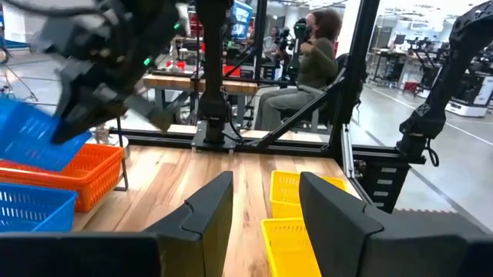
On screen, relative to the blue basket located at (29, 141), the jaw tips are lower.
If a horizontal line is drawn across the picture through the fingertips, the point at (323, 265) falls below it.
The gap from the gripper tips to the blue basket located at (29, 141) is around 28cm.
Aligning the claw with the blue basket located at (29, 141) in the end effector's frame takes 24cm to the left and 3cm down.
